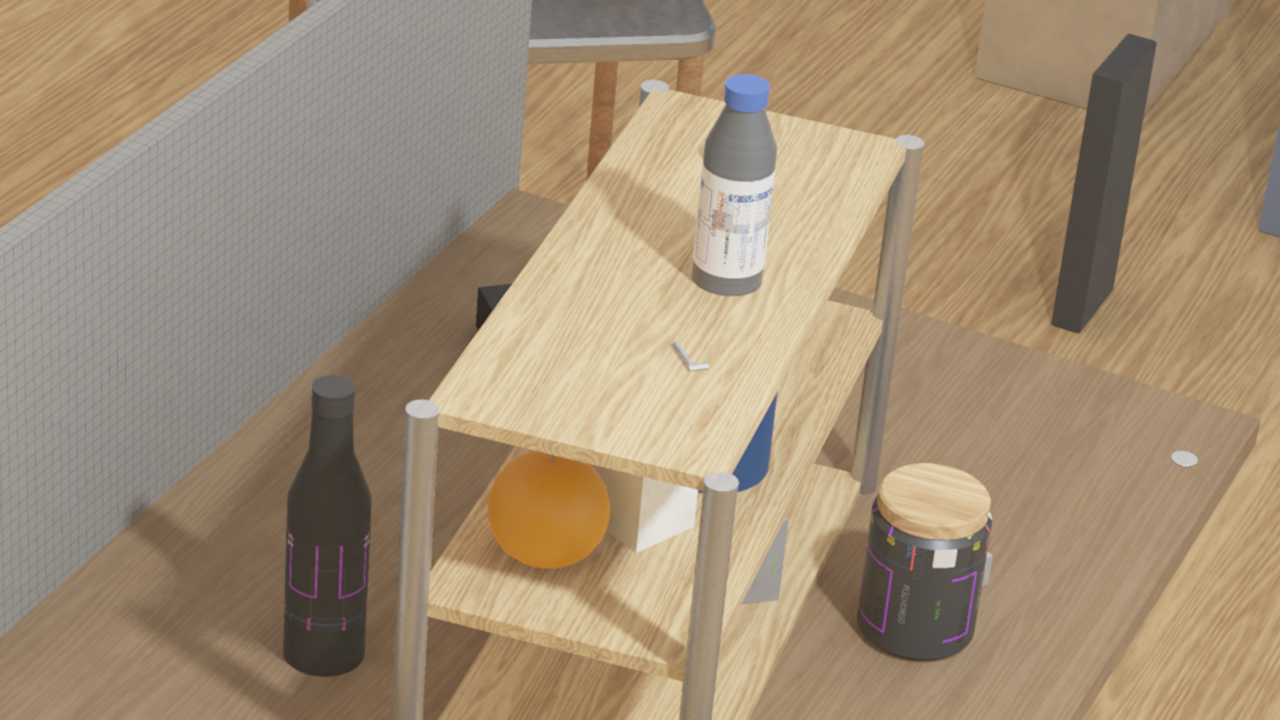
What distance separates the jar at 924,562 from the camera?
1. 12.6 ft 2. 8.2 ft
2. 8.2 ft
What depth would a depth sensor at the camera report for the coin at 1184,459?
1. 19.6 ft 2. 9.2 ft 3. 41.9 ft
2. 9.2 ft
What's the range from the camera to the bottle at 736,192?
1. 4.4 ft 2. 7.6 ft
2. 7.6 ft
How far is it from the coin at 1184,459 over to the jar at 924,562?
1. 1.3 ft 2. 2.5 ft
1. 1.3 ft
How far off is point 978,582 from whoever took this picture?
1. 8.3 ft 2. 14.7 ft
1. 8.3 ft
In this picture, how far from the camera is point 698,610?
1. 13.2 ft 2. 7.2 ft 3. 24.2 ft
2. 7.2 ft
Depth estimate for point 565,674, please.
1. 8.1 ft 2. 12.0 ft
1. 8.1 ft
